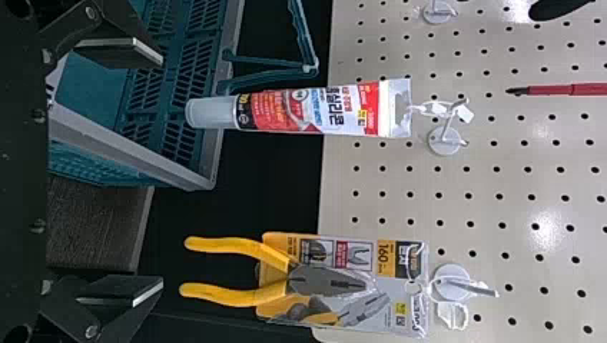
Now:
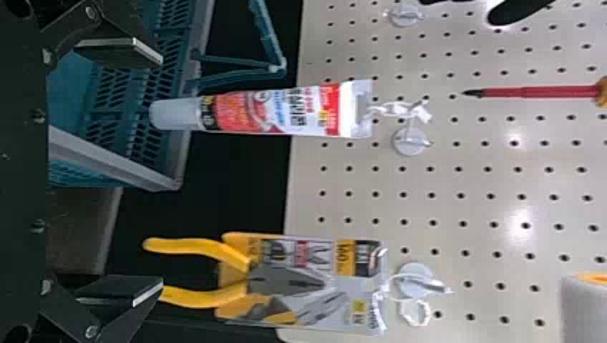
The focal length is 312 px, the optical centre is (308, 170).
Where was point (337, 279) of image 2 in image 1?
[378, 280]
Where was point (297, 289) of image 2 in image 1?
[337, 289]
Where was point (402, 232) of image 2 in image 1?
[439, 233]
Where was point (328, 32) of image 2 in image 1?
[358, 31]
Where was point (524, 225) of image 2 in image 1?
[568, 227]
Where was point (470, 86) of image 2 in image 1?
[510, 84]
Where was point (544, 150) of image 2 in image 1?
[588, 150]
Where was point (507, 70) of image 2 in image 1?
[547, 67]
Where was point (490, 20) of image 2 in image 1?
[530, 15]
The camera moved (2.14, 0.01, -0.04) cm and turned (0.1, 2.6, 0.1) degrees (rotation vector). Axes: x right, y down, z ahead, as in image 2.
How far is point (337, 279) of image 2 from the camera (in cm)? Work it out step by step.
In image 1: (378, 280)
Lens distortion: small
With the camera's turn undone = (378, 280) rotated by (-0.1, -2.6, -0.1) degrees = (363, 280)
Disparity in x = 363 − 337 = 26 px
Pixels from centre = 363 − 308 = 55 px
Depth = (focal length × move right − pixels from centre × move ahead) ÷ disparity = (312 × 2.14 − 55 × (-0.04)) ÷ 26 = (667.68 − (-2.2)) ÷ 26 = 669.88 ÷ 26 = 25.8 cm
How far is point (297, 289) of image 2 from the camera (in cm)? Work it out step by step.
In image 1: (337, 289)
Lens distortion: small
With the camera's turn undone = (337, 289) rotated by (-0.1, -2.6, -0.1) degrees = (323, 289)
Disparity in x = 323 − 297 = 26 px
Pixels from centre = 323 − 308 = 15 px
Depth = (focal length × move right − pixels from centre × move ahead) ÷ disparity = (312 × 2.14 − 15 × (-0.04)) ÷ 26 = (667.68 − (-0.6)) ÷ 26 = 668.28 ÷ 26 = 25.7 cm
